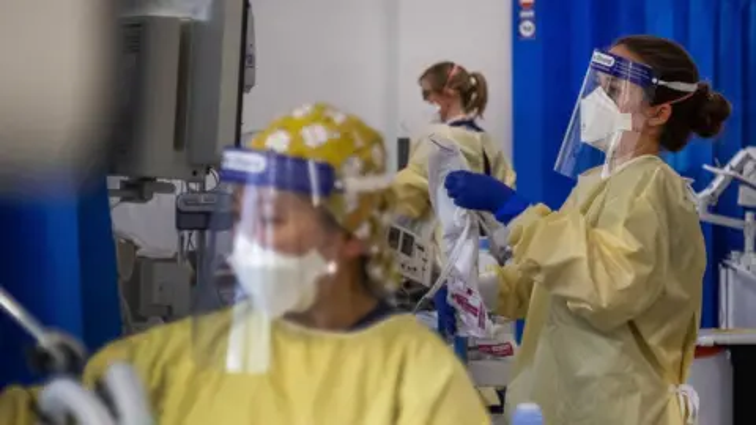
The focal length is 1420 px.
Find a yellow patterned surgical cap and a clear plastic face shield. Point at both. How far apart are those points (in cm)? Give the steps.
Yellow patterned surgical cap: pixel (347, 166), depth ≈ 161.7 cm
Clear plastic face shield: pixel (262, 255), depth ≈ 161.3 cm
Gap across the image ≈ 14.0 cm
Depth gap = 161.7 − 161.3 = 0.4 cm
Straight-line distance = √(gap across the image² + depth gap²) = √(14.0² + 0.4²) = 14.0 cm
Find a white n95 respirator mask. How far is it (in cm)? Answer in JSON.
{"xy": [276, 277], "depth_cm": 161.2}
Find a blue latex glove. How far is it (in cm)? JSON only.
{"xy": [478, 191], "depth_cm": 233.9}
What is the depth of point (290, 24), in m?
1.993
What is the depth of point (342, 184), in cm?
161.0
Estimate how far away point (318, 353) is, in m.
1.677
